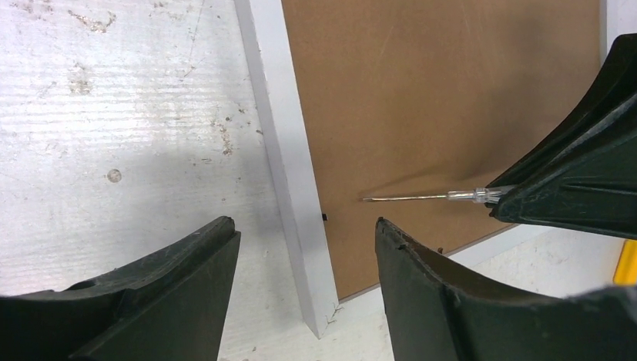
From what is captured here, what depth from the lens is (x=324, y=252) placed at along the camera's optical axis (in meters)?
0.203

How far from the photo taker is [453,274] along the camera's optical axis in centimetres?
8.2

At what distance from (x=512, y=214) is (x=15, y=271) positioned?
261 mm

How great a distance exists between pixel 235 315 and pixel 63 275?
96 millimetres

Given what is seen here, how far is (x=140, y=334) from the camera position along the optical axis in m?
0.068

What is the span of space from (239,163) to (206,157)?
2.0cm

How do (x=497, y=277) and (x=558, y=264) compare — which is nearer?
(x=497, y=277)

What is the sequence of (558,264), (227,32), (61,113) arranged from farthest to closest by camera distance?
(558,264), (227,32), (61,113)

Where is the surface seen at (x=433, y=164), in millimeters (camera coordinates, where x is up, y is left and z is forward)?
(11, -81, 238)

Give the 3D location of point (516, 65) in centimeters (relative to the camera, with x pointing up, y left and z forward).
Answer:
(9.0, -15.5, 26.2)

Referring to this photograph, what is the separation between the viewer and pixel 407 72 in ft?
0.723

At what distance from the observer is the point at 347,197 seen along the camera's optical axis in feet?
0.692

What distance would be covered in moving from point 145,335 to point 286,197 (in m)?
0.132

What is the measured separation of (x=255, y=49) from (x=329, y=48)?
0.143ft

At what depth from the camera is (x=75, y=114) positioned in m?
0.165

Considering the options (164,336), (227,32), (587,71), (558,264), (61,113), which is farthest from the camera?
(558,264)

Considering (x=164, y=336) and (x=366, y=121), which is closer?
(x=164, y=336)

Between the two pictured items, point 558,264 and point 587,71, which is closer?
point 587,71

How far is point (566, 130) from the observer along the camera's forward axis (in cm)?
18.9

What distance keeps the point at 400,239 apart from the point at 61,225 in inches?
6.60

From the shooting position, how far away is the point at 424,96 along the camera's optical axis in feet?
0.750

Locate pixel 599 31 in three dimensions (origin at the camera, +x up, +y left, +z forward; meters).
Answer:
(0.134, -0.253, 0.302)

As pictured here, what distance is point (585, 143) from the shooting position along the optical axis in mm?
173
